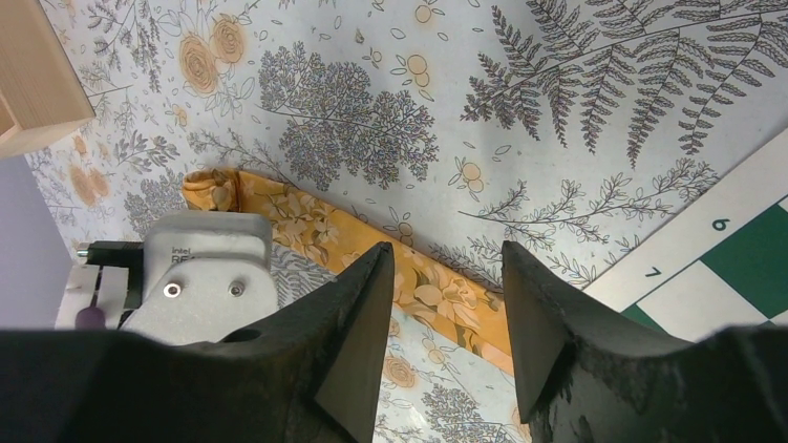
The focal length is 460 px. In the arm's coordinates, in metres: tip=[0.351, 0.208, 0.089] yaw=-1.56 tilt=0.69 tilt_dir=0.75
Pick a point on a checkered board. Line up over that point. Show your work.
Checkered board: at (770, 256)
Where the gripper would land: (534, 175)
Offset right in the picture ≈ 0.099 m
Offset up in the picture ≈ -0.017 m
Picture right, in the arm's axes = (cos(yaw), sin(yaw)) = (cos(-1.56), sin(-1.56)) = (0.011, -1.000)
Picture up, in the arm's axes = (-sin(yaw), cos(yaw)) = (1.000, 0.011)
Move = offset right * picture right + offset up * picture up = 0.099 * (0.011, -1.000) + (-0.017) * (1.000, 0.011) = (-0.016, -0.099) m
Target = tip + move = (0.351, 0.208) + (-0.016, -0.099) = (0.335, 0.109) m
Distance to move = sqrt((-0.016)^2 + (-0.099)^2) = 0.100 m
Lined up before the move (within 0.02 m)? 0.100 >= 0.02, so no
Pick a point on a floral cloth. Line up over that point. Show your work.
Floral cloth: at (437, 296)
Where the gripper would land: (534, 175)
Offset right in the picture ≈ -0.050 m
Offset up in the picture ≈ -0.078 m
Picture right, in the arm's axes = (cos(yaw), sin(yaw)) = (cos(-1.56), sin(-1.56)) = (0.011, -1.000)
Picture up, in the arm's axes = (-sin(yaw), cos(yaw)) = (1.000, 0.011)
Move = offset right * picture right + offset up * picture up = -0.050 * (0.011, -1.000) + (-0.078) * (1.000, 0.011) = (-0.079, 0.049) m
Target = tip + move = (0.351, 0.208) + (-0.079, 0.049) = (0.272, 0.257) m
Distance to move = sqrt((-0.079)^2 + 0.049^2) = 0.093 m
Lined up before the move (within 0.02 m)? 0.093 >= 0.02, so no
